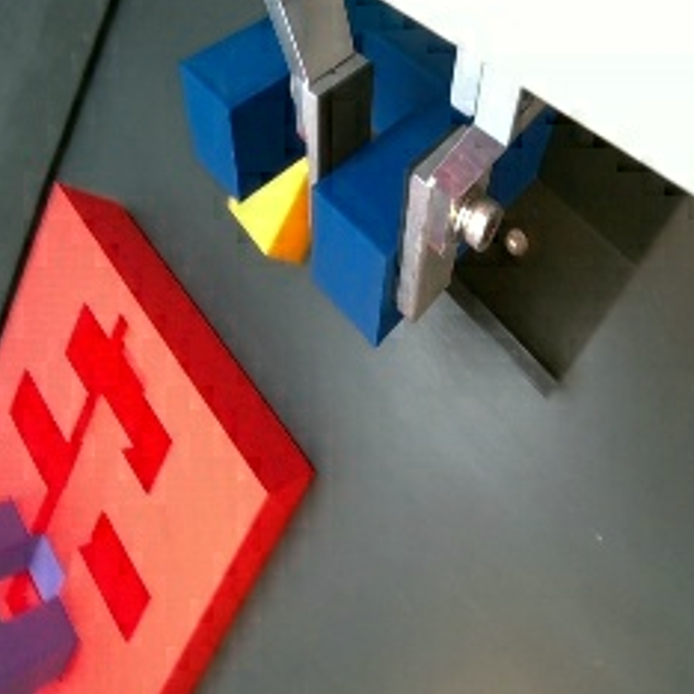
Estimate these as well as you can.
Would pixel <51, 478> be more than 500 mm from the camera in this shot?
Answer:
No
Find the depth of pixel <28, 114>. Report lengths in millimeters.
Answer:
382 mm
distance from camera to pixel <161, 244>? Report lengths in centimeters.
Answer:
35.3 cm
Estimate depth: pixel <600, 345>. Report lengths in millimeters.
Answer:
225 mm
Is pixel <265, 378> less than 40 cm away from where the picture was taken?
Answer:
Yes
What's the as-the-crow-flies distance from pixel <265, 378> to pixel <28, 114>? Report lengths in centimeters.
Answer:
27.6 cm
